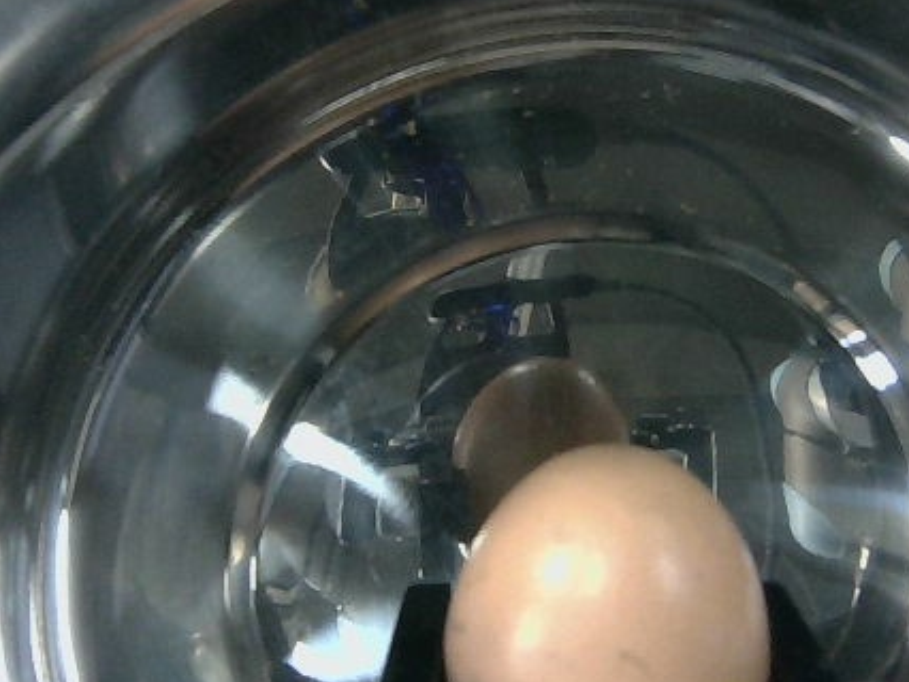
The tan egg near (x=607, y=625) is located 5.6 cm from the end effector's fingertips.
